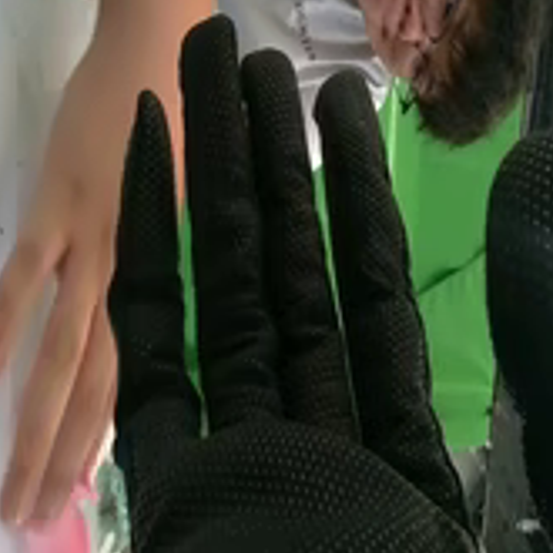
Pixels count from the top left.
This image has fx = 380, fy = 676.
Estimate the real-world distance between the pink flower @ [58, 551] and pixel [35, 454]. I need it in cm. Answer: Approx. 4.6 cm.
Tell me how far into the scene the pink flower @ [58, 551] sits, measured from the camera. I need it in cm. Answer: Approx. 23.3 cm.
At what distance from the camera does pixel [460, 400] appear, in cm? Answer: Approx. 156.5 cm.
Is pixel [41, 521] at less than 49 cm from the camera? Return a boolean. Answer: True
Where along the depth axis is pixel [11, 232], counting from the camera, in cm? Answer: Approx. 22.5 cm.
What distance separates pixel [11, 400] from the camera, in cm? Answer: Approx. 22.8 cm.
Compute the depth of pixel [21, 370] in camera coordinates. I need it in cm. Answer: Approx. 23.4 cm.
